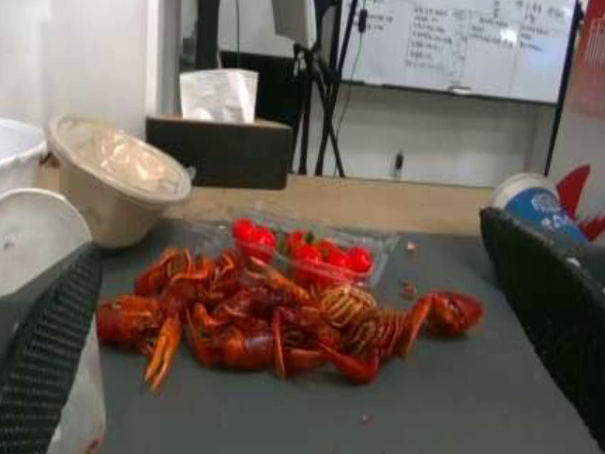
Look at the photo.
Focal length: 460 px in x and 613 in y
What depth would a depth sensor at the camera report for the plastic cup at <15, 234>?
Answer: Roughly 10.4 inches
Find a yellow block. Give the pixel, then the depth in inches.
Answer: Can't see any yellow block
